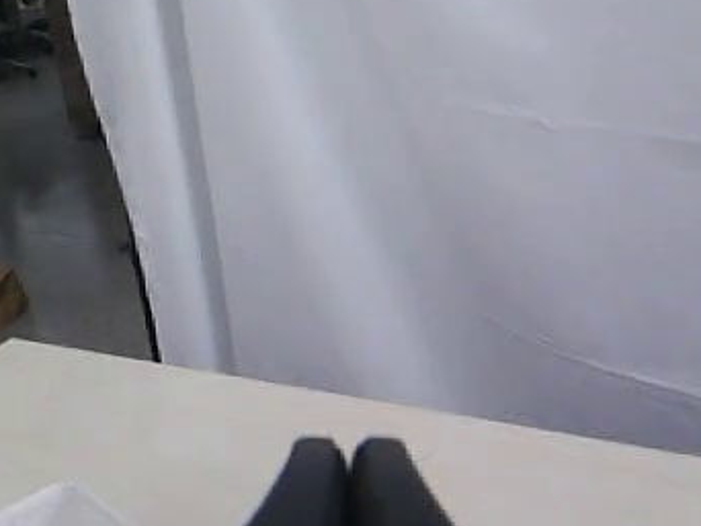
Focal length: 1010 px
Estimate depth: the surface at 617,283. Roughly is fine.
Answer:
1.13 m
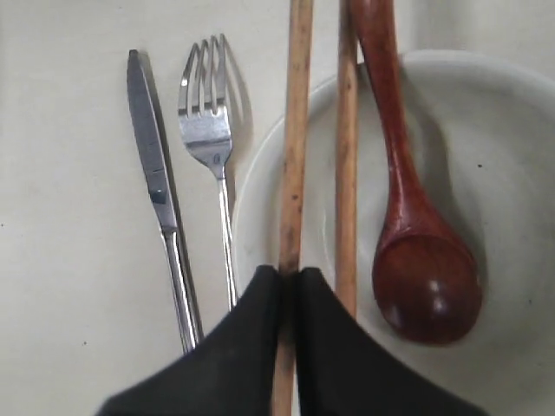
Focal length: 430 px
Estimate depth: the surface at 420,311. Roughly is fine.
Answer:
0.16 m
